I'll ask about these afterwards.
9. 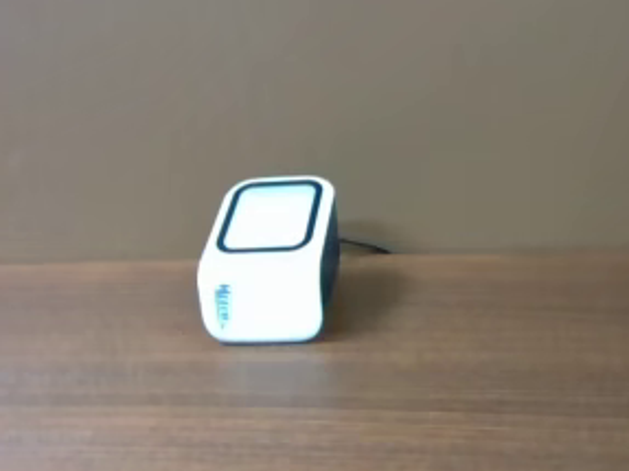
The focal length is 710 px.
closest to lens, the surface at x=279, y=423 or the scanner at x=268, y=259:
surface at x=279, y=423
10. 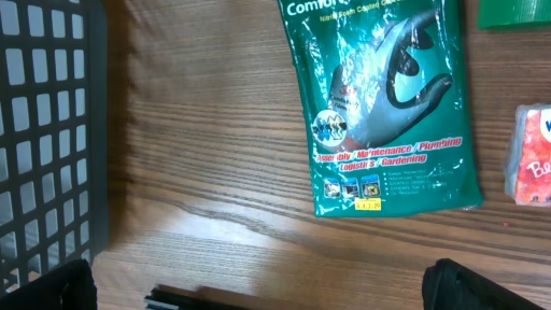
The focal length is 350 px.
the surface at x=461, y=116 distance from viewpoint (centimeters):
27.0
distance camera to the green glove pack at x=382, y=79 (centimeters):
27.7
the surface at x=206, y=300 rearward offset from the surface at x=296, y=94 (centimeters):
9.4
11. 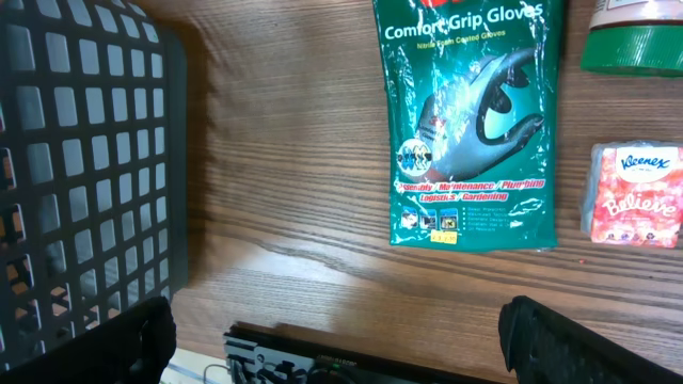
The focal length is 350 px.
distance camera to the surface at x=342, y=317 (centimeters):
38.4
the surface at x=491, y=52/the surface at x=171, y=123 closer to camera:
surface at x=491, y=52
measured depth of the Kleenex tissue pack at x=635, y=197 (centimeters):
24.5
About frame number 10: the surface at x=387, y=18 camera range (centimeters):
26.8
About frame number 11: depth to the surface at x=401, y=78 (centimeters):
28.4
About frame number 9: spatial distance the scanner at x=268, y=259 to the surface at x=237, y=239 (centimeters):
3.6
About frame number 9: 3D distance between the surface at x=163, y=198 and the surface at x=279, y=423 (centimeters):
31.5
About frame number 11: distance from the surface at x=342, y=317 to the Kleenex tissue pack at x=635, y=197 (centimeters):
28.5
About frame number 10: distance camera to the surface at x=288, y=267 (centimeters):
37.0
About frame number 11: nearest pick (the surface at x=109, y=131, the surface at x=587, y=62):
surface at x=587, y=62
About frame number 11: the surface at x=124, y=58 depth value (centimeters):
27.8
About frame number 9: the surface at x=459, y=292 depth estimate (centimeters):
55.2
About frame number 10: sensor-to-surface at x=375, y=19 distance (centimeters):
27.1
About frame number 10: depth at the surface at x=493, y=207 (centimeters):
29.7
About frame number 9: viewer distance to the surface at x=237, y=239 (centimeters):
53.5
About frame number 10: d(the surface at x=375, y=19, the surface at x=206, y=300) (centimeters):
35.3
